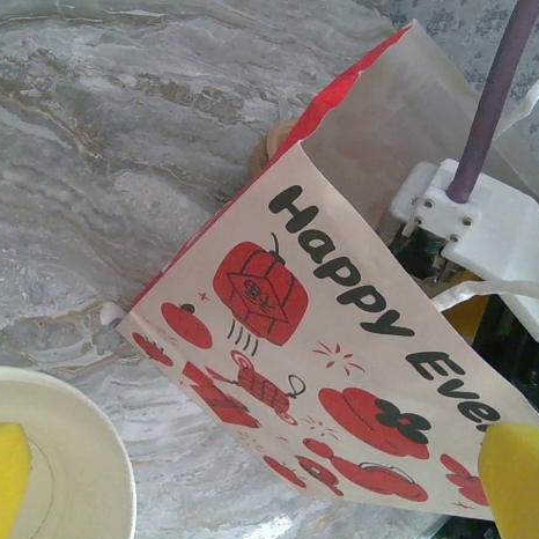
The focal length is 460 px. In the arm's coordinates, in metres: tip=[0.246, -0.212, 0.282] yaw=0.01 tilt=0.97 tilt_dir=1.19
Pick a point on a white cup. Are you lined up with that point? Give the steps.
White cup: at (69, 464)
Going straight down, the gripper lands at: (67, 469)
Error right in the image ≈ -0.016 m
Error up in the image ≈ -0.001 m
Image right, in the arm's axes = (cos(yaw), sin(yaw)) = (cos(0.01), sin(0.01)) = (1.000, 0.010)
Image up, in the arm's axes = (-sin(yaw), cos(yaw)) = (-0.010, 1.000)
Move = error right * image right + error up * image up = -0.016 * (1.000, 0.010) + (-0.001) * (-0.010, 1.000) = (-0.016, -0.001) m
New position = tip + move = (0.246, -0.212) + (-0.016, -0.001) = (0.230, -0.213) m
Distance to move = sqrt((-0.016)^2 + (-0.001)^2) = 0.016 m
Lined up (within 0.02 m)? 0.016 < 0.02, so yes
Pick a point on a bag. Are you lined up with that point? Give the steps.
Bag: at (334, 314)
Going straight down, the gripper lands at: (67, 469)
Error right in the image ≈ 0.060 m
Error up in the image ≈ 0.052 m
Image right, in the arm's axes = (cos(yaw), sin(yaw)) = (cos(0.01), sin(0.01)) = (1.000, 0.010)
Image up, in the arm's axes = (-sin(yaw), cos(yaw)) = (-0.010, 1.000)
Move = error right * image right + error up * image up = 0.060 * (1.000, 0.010) + 0.052 * (-0.010, 1.000) = (0.059, 0.053) m
New position = tip + move = (0.246, -0.212) + (0.059, 0.053) = (0.305, -0.159) m
Distance to move = sqrt(0.059^2 + 0.053^2) = 0.079 m
Lined up (within 0.02 m)? 0.079 >= 0.02, so no
